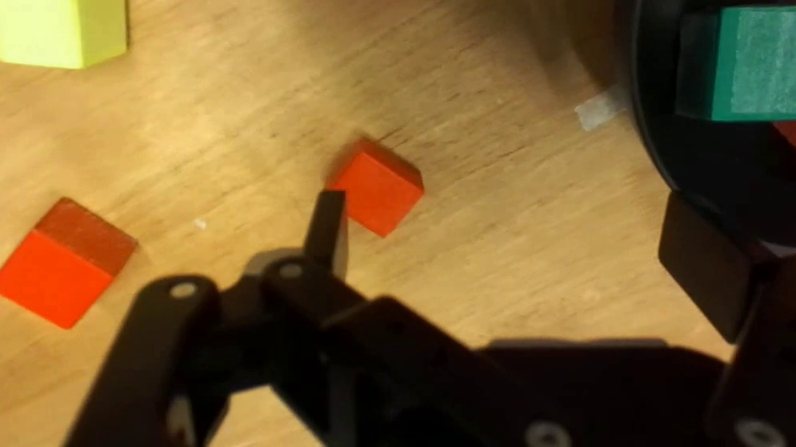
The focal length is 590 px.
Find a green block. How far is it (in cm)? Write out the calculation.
Location: (750, 45)
Opposite edges: (751, 6), (751, 121)
Size in pixels = 121 - 6 = 115 px
True size ≈ 4.0 cm
Depth = focal length × true size / size in pixels = 590 × 4.0 / 115 = 20.5 cm
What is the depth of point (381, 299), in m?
0.10
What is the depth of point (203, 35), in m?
0.23
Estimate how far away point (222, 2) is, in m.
0.22
